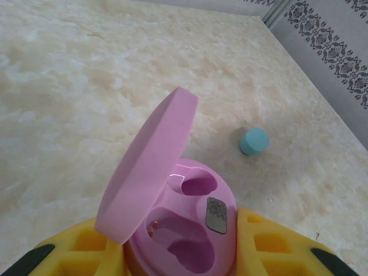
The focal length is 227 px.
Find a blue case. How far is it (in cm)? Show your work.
Location: (253, 141)
Opposite edges: (245, 133), (262, 151)
Size in pixels = √((262 − 245)² + (151 − 133)²) = 25 px
Real size ≈ 4.2 cm
Depth = focal length × real size / size in pixels = 227 × 4.2 / 25 = 38.1 cm
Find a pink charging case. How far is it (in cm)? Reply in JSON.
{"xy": [190, 231], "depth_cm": 8.0}
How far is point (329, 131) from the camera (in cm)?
56.9
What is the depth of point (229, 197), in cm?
9.5
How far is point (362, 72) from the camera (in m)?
0.64
